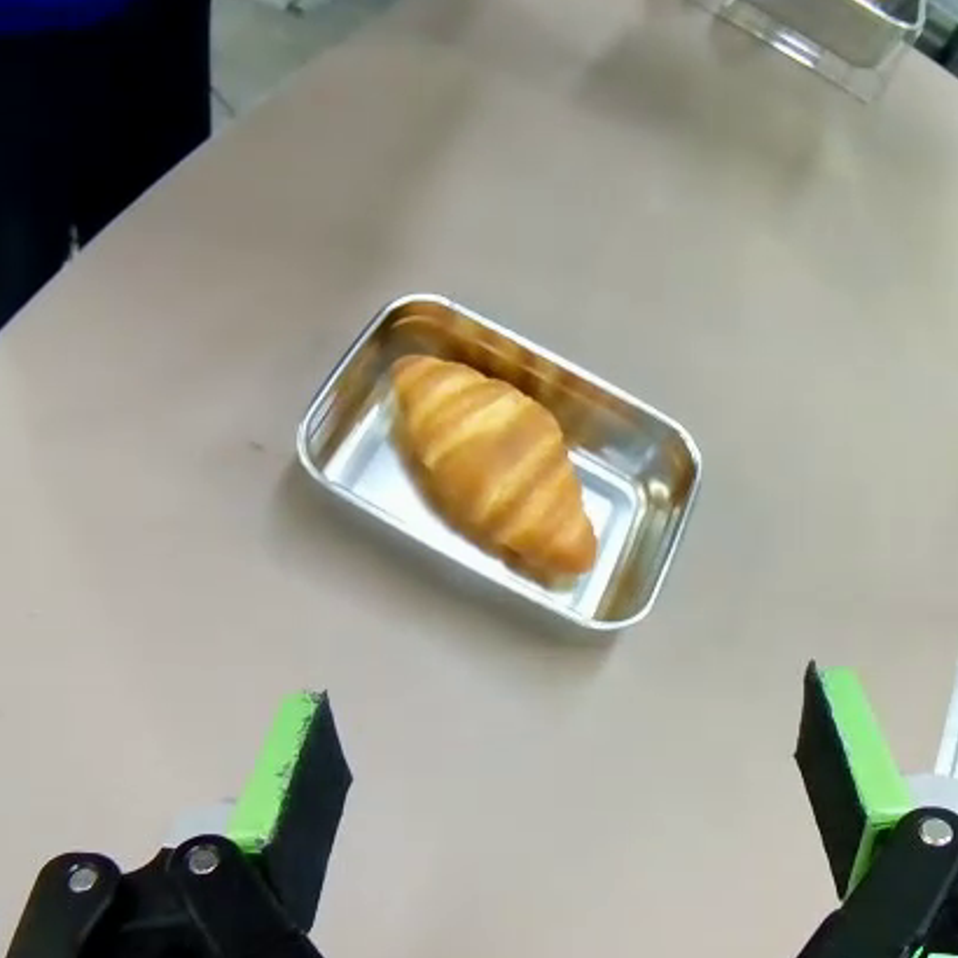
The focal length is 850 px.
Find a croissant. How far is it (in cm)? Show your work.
Position in the image: (489, 454)
Edge pixels: (434, 358), (559, 575)
Span in pixels = √((559 − 434)² + (575 − 358)²) = 250 px
Actual span ≈ 13.0 cm
Depth = focal length × actual span ÷ span in pixels = 850 × 13.0 ÷ 250 = 44.2 cm
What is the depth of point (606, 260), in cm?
56.0
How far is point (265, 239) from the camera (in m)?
0.49
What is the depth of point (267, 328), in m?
0.46
